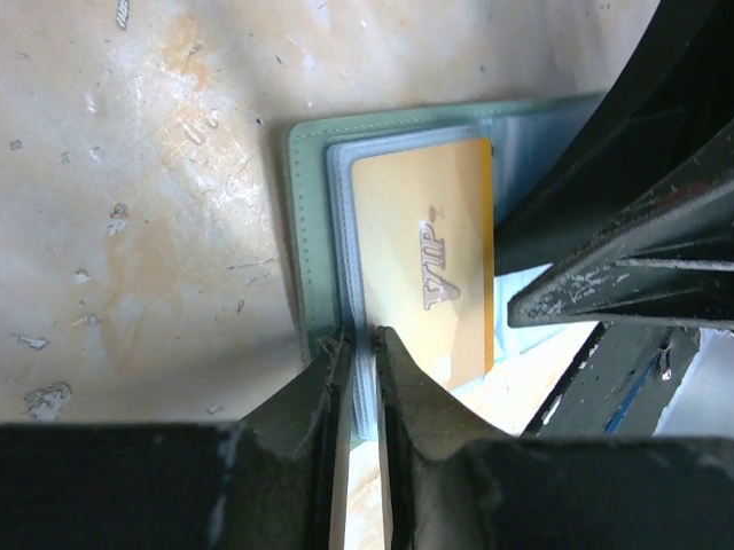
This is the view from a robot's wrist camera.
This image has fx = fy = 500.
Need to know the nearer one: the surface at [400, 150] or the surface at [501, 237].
surface at [400, 150]
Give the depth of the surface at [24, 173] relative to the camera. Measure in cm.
10
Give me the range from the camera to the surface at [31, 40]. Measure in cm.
9
